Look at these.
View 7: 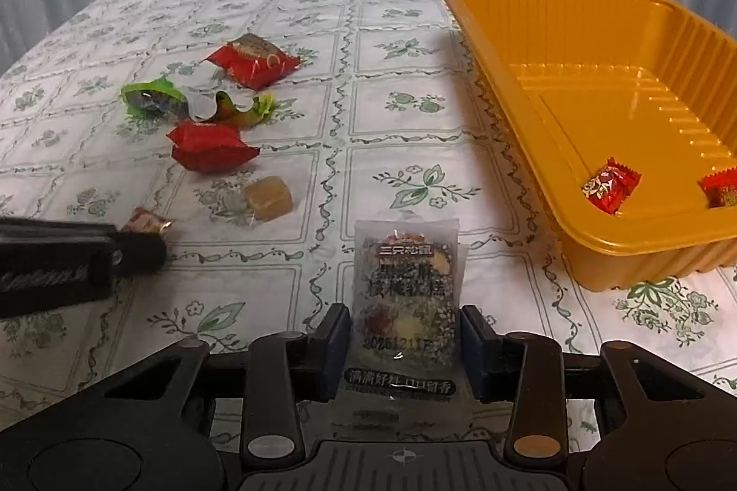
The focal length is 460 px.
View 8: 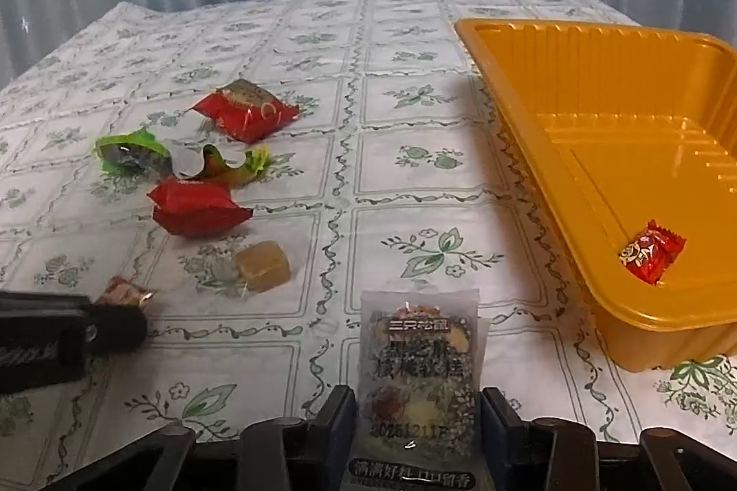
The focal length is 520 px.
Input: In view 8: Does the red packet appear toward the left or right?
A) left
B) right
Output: B
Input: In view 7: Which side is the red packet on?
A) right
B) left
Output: A
